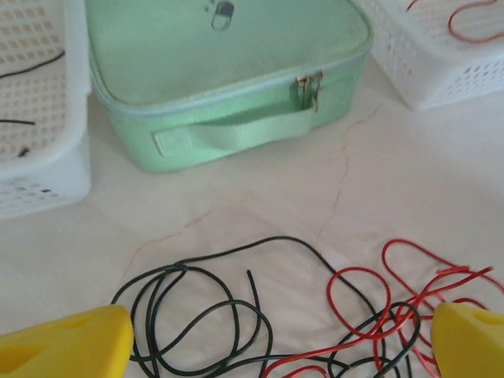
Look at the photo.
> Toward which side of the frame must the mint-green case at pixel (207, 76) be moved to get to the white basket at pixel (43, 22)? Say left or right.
left
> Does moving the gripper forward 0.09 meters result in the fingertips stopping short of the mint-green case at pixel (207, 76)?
yes
